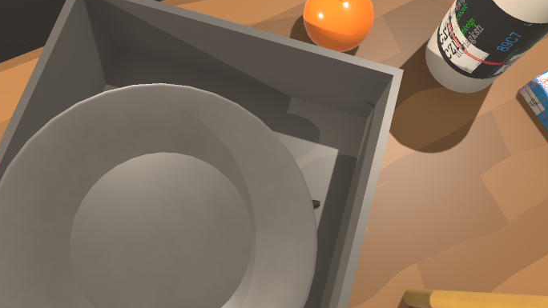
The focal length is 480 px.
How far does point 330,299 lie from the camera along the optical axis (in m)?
0.416

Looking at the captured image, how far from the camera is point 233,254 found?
0.408 m

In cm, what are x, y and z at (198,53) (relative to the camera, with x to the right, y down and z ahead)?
(-7.6, -10.2, 49.4)

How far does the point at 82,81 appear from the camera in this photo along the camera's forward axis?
1.583 feet

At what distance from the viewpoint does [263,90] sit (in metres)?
0.535

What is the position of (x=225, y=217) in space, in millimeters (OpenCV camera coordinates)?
(-41, 54, 411)

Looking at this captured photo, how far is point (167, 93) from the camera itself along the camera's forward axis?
1.285ft

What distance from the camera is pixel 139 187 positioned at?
0.389 metres

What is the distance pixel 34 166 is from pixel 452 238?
39.4 centimetres

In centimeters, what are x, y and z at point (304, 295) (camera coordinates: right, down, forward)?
(2.6, 11.9, 40.3)

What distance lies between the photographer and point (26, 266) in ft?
1.120

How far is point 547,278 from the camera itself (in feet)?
1.602

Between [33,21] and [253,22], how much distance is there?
0.676 meters

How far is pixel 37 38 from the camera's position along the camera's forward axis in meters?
1.079
